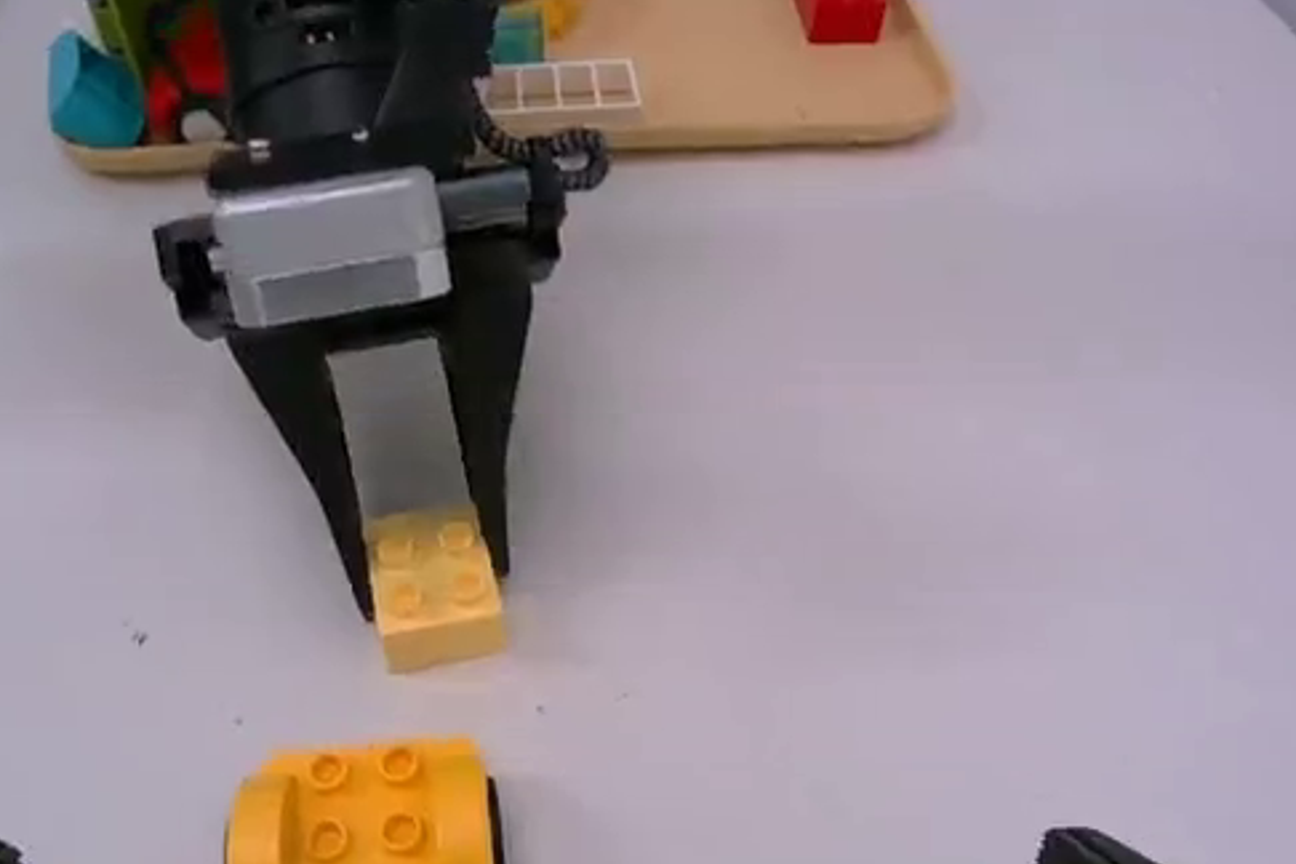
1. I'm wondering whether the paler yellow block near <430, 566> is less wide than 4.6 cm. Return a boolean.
true
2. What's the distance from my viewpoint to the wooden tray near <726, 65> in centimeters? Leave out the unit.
46.7
